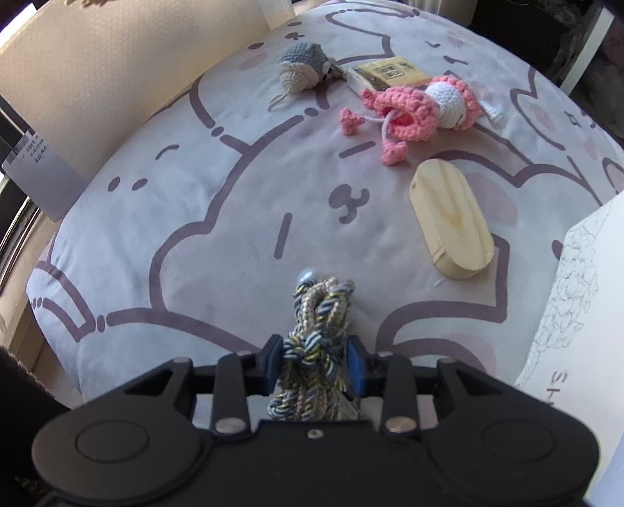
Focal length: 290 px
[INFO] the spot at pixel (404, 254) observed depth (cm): 20.2
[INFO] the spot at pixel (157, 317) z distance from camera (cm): 19.7
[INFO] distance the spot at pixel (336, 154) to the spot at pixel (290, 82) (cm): 9.8
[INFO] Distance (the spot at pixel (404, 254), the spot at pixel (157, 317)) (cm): 19.2
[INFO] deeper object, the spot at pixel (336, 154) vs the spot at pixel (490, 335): spot at pixel (336, 154)
